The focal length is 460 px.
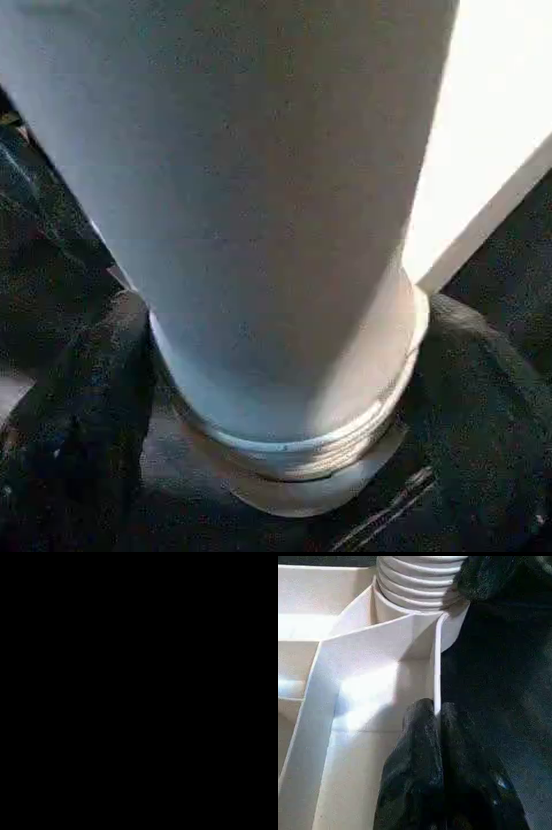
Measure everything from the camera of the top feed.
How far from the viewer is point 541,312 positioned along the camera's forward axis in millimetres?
138

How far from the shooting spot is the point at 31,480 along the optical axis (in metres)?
0.06

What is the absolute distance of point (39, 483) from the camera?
2.27 inches

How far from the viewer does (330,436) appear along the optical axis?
86 mm
